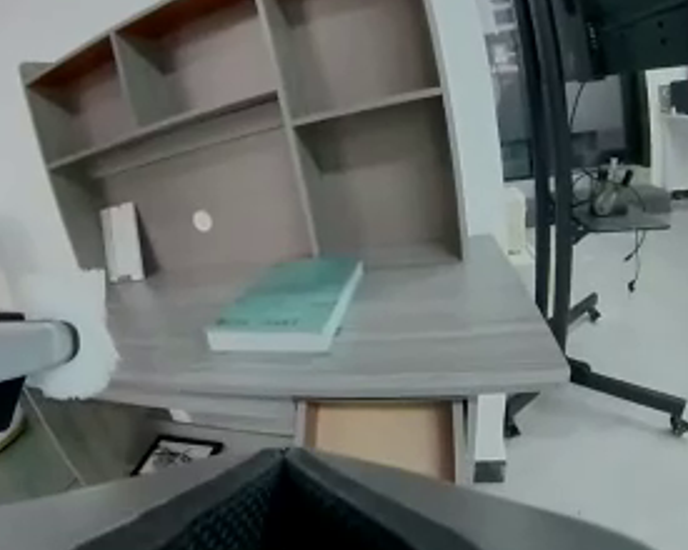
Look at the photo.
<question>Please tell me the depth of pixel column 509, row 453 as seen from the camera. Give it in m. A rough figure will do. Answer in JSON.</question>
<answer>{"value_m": 1.04}</answer>
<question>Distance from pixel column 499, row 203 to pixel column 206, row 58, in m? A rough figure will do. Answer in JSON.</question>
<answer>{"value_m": 0.66}</answer>
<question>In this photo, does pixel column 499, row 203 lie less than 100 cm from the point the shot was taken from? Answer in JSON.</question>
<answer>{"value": true}</answer>
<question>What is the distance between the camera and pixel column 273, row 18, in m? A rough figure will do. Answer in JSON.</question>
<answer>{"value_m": 0.55}</answer>
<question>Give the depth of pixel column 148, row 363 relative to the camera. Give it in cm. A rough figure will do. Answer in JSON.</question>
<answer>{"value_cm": 47}</answer>
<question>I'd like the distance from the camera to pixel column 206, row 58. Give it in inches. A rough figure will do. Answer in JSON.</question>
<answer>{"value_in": 27}</answer>
